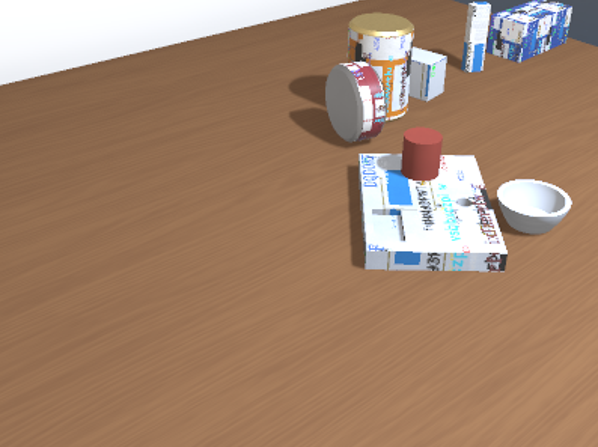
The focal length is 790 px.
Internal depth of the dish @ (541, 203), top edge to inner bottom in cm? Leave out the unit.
2.2
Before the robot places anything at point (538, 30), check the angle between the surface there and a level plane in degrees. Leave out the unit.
90
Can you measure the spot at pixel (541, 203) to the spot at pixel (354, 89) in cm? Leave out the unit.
22.4
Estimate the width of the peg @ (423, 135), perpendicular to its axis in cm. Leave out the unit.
3.7
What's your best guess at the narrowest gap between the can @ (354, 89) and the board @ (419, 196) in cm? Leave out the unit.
3.6
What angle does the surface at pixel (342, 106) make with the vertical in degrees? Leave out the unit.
0
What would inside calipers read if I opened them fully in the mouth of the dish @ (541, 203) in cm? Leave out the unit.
5.8
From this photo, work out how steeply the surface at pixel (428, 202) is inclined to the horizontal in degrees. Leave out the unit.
1
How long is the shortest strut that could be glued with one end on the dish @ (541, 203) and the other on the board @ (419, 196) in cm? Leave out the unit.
0.7
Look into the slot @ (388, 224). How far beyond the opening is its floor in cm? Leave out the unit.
0.6
